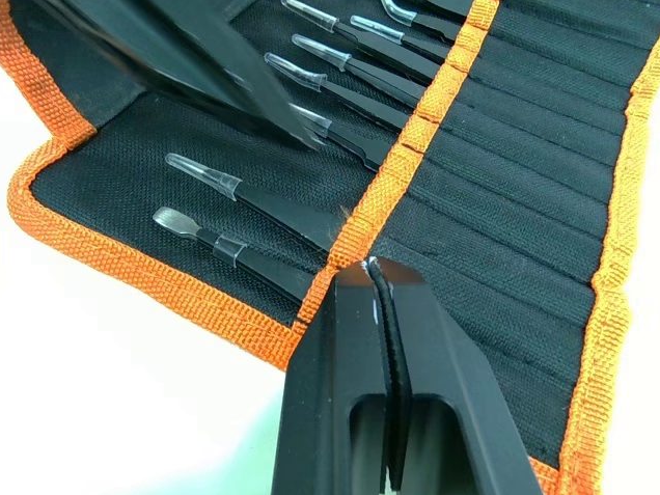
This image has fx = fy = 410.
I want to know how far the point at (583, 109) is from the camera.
about 134 millimetres
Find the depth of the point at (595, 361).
about 94 millimetres
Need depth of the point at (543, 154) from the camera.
about 124 millimetres
